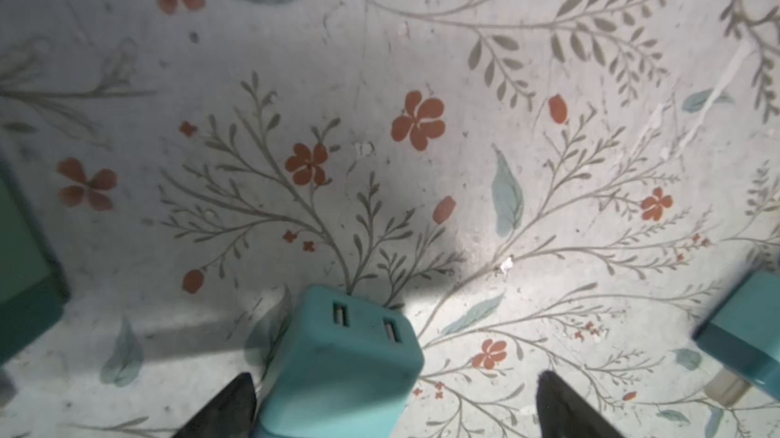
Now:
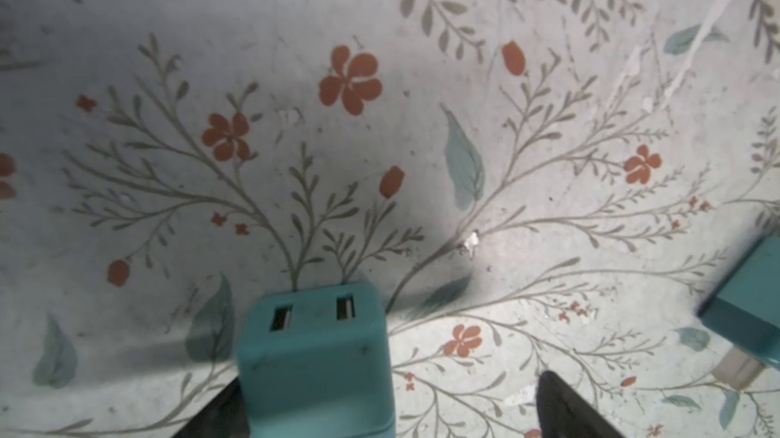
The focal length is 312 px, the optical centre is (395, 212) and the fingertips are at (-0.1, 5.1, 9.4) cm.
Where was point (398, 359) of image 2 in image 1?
[432, 369]
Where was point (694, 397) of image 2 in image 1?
[685, 412]
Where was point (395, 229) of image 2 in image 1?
[442, 251]
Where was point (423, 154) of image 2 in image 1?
[473, 186]
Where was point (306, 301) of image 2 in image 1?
[358, 307]
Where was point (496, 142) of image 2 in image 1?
[536, 179]
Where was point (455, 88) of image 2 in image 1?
[507, 131]
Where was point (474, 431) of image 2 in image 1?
out of view
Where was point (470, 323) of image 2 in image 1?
[498, 338]
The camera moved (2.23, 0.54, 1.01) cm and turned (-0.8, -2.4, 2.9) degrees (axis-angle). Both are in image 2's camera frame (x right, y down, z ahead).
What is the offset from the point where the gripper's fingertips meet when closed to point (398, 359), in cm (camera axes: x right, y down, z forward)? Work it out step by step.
Same point in image 1: (432, 369)
Lens distortion: small
Without the rotation = (432, 369) rotated by (0.8, 2.4, -2.9) degrees = (453, 362)
Parallax in x = 453 − 398 = 55 px
Pixels from centre = 453 − 395 = 58 px
Depth = (focal length × move right − pixels from centre × move ahead) ÷ parallax = (312 × 2.23 − 58 × 1.01) ÷ 55 = (695.76 − 58.58) ÷ 55 = 637.18 ÷ 55 = 11.6 cm
Right of the camera ≈ 0.1 cm
Down from the camera ≈ 5.1 cm
Offset = (right, down, depth) − fingertips = (0.1, 5.1, 11.6) − (-0.1, 5.1, 9.4) = (0.2, 0.0, 2.2) cm
Between the fingers? no
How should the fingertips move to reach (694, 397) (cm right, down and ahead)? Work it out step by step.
Same point in image 1: (685, 412)
Lens distortion: small
Without the rotation = (685, 412) rotated by (0.8, 2.4, -2.9) degrees = (718, 398)
Parallax in x = 718 − 694 = 24 px
Pixels from centre = 718 − 395 = 323 px
Depth = (focal length × move right − pixels from centre × move ahead) ÷ parallax = (312 × 2.23 − 323 × 1.01) ÷ 24 = (695.76 − 326.23) ÷ 24 = 369.53 ÷ 24 = 15.4 cm
Right of the camera ≈ 14.8 cm
Down from the camera ≈ 8.6 cm
Offset = (right, down, depth) − fingertips = (14.8, 8.6, 15.4) − (-0.1, 5.1, 9.4) = (14.9, 3.5, 6.0) cm
Between the fingers? no
